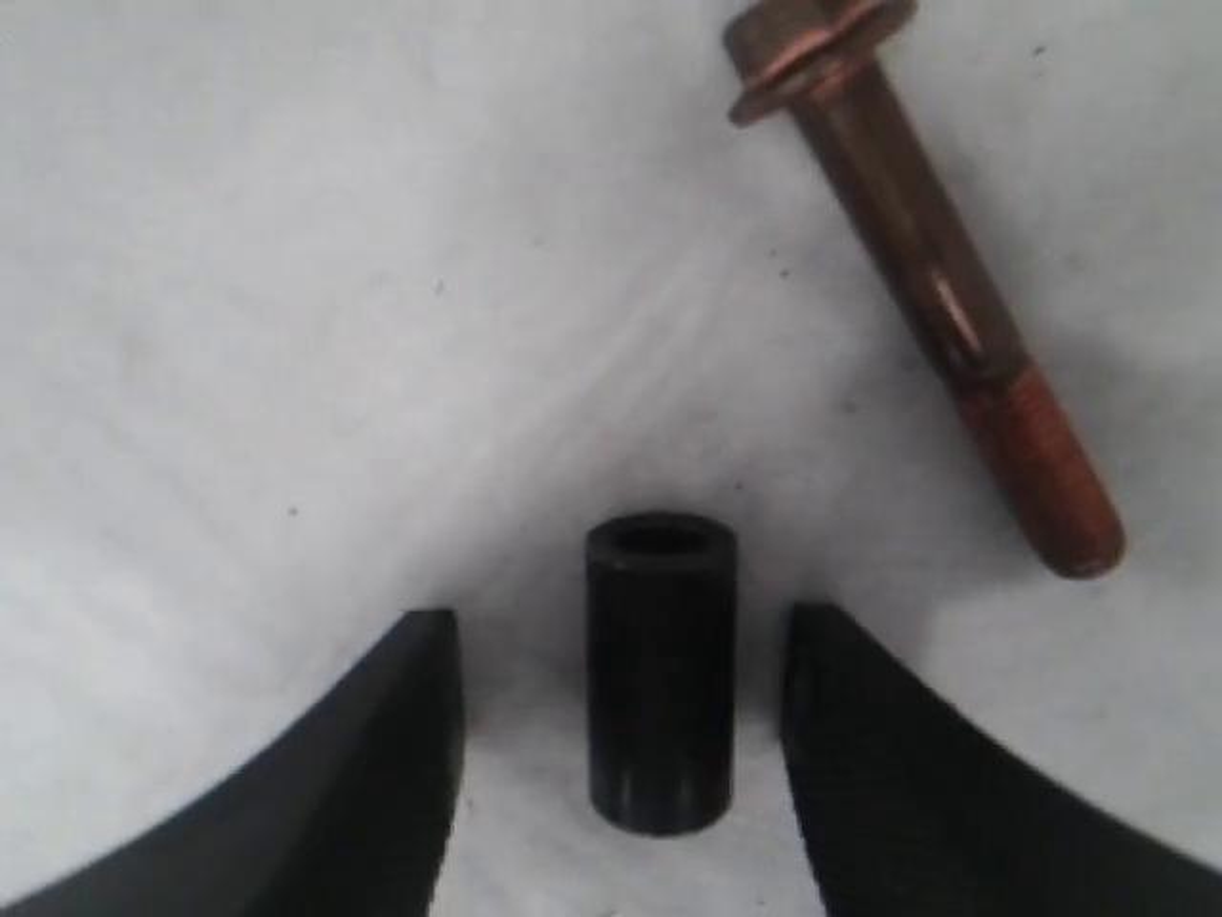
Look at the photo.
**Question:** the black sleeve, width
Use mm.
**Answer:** Looks like 17 mm.

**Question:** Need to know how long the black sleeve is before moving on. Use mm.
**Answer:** I'd say 38 mm.

